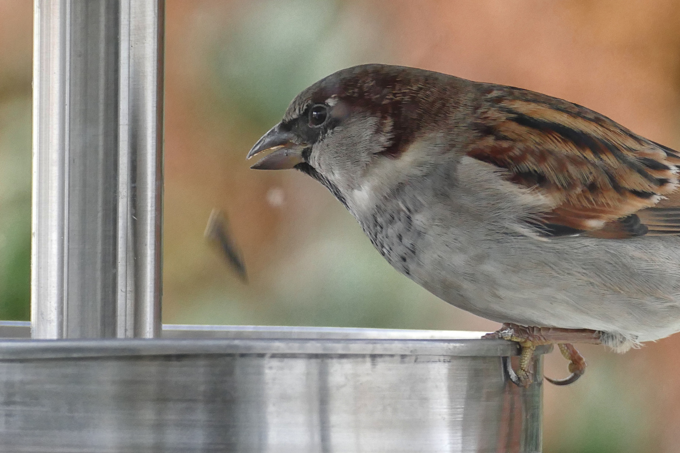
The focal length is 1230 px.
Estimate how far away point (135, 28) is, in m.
0.18
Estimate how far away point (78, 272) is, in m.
0.18
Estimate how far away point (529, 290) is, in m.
0.24
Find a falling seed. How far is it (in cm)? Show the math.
Location: (225, 242)
Endpoints: (210, 213), (245, 281)
Size in pixels = √((245 − 210)² + (281 − 213)²) = 76 px
Physical size ≈ 1.5 cm
Distance from the camera = focal length × physical size ÷ size in pixels = 1230 × 1.5 ÷ 76 = 24.3 cm
